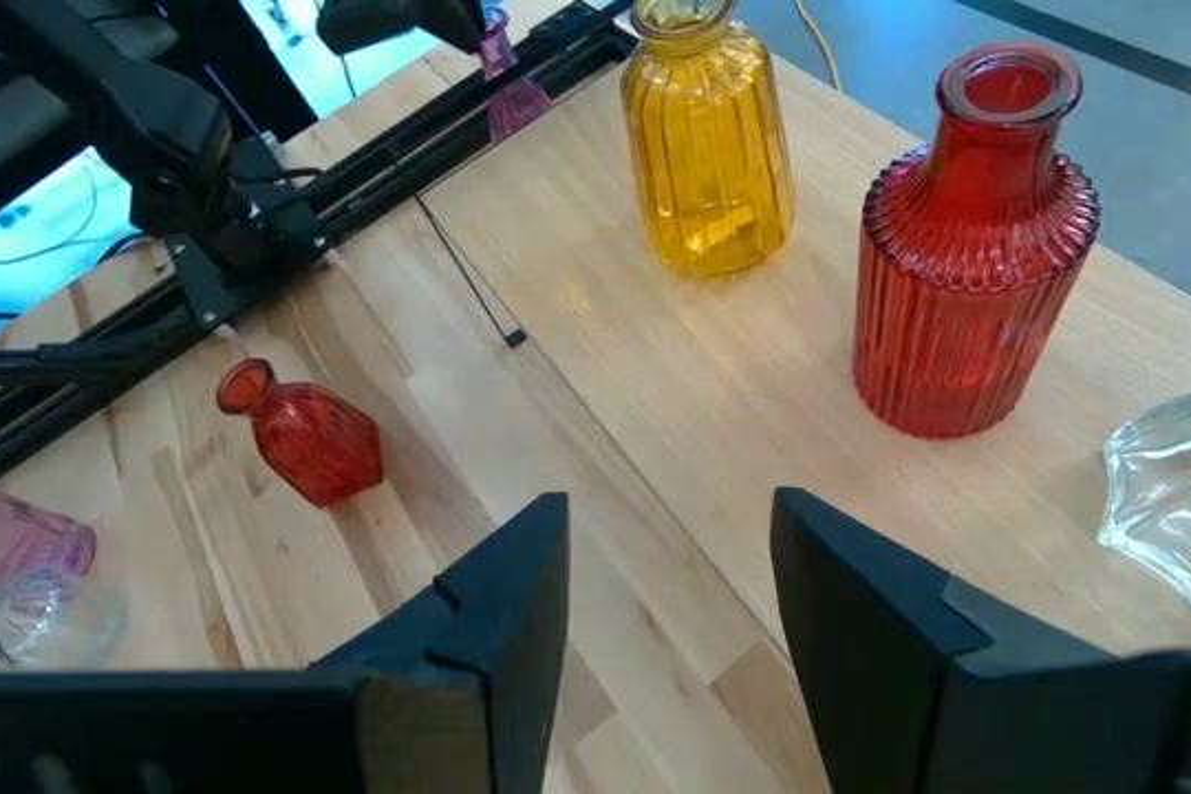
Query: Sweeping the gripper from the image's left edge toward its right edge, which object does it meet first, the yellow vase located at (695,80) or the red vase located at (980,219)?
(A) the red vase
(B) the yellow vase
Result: (B) the yellow vase
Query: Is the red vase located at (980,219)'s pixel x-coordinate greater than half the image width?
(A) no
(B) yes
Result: (B) yes
